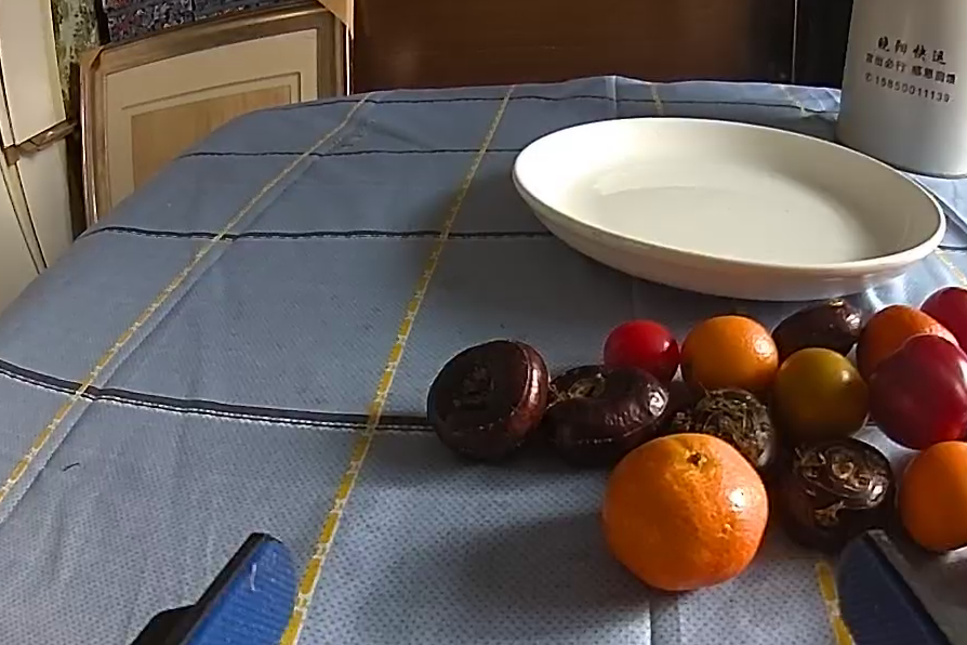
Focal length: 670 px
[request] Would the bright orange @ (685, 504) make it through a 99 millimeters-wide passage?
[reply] Yes
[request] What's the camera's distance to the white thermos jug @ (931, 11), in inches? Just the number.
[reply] 17.2
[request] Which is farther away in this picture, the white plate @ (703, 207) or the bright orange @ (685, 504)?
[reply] white plate
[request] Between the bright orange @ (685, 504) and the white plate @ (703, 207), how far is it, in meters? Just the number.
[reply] 0.277
